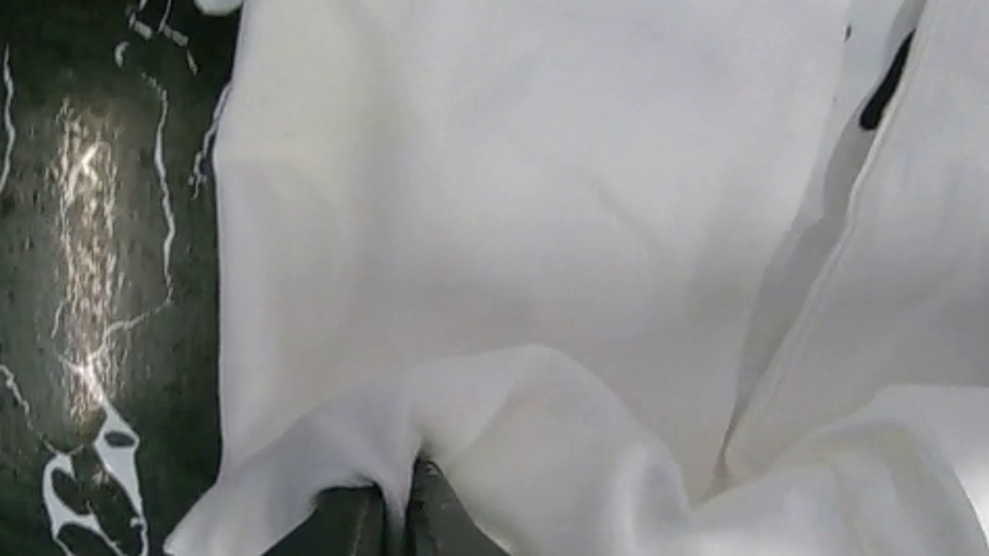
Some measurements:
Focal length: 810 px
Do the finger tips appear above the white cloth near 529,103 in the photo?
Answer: No
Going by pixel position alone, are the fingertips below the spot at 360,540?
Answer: No
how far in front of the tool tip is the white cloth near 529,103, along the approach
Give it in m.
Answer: 0.078
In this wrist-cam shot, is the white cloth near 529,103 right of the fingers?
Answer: Yes
